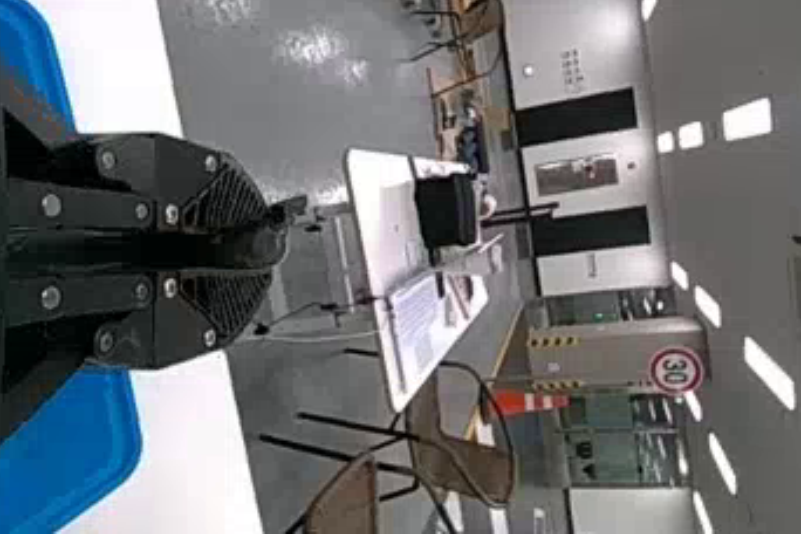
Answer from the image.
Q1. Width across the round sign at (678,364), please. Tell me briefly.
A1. The round sign at (678,364) is approximately 0.45 m in width.

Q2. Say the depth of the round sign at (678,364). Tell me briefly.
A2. The round sign at (678,364) lies at roughly 4.49 m from the camera.

